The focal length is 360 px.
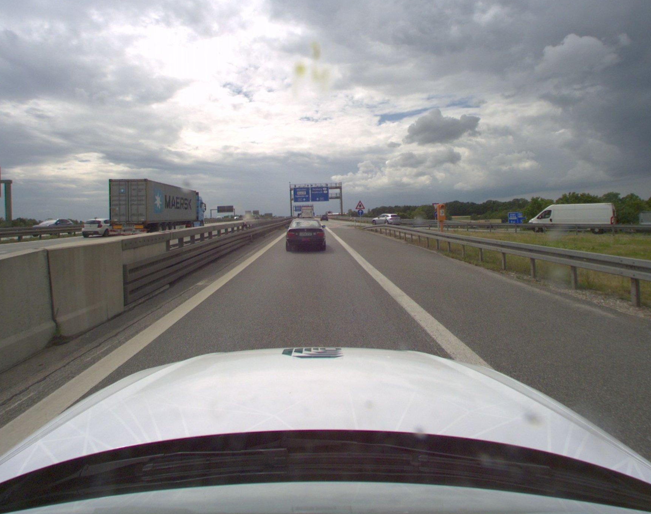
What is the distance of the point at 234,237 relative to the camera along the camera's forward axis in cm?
1486

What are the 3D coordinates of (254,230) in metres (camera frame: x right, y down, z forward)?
(-4.05, -1.49, 20.28)

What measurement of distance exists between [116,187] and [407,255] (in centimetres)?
1831

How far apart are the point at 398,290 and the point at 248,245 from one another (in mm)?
12183

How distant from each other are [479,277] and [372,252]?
19.7 feet

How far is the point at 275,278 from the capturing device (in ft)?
28.7

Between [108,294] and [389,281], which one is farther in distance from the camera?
[389,281]

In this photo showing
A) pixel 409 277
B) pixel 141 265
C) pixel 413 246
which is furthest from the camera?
pixel 413 246

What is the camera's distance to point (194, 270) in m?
9.75

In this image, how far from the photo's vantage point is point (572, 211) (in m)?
30.1

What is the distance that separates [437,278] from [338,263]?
3.31 m

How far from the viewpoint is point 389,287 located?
7576 mm

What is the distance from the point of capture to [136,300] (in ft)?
20.4

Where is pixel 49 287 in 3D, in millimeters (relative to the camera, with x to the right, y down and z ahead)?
(-3317, 363, 4249)

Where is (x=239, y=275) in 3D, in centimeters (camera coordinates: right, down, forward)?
(-221, 44, 921)

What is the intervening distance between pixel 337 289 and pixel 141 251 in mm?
3774

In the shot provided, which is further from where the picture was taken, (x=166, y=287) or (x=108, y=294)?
(x=166, y=287)

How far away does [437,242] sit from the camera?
1773cm

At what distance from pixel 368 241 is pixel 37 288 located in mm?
16518

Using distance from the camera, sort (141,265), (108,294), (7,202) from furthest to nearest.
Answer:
(7,202)
(141,265)
(108,294)

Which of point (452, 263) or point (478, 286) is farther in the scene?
point (452, 263)

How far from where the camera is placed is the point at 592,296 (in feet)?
22.0

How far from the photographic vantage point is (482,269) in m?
9.79
